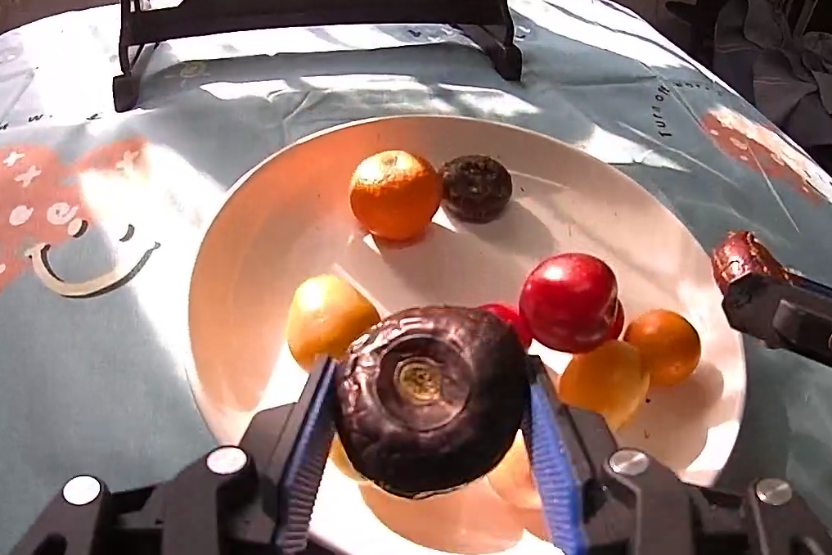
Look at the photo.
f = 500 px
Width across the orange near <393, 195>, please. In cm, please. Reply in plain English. Width-wise, the orange near <393, 195> comes in at 4.5 centimetres.
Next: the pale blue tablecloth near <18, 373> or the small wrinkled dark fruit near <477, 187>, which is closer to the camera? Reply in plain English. Of the pale blue tablecloth near <18, 373> and the small wrinkled dark fruit near <477, 187>, the lower depth value goes to the pale blue tablecloth.
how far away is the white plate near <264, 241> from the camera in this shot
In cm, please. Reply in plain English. The white plate near <264, 241> is at a depth of 23.3 centimetres.
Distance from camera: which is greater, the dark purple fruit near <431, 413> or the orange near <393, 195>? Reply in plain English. Comparing how far the dark purple fruit near <431, 413> and the orange near <393, 195> are from the camera, the farther is the orange.
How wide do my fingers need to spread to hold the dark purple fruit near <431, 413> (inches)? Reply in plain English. A gripper closing on the dark purple fruit near <431, 413> needs an opening of about 1.7 inches.
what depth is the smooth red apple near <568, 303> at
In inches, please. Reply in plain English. The camera is separated from the smooth red apple near <568, 303> by 7.0 inches.
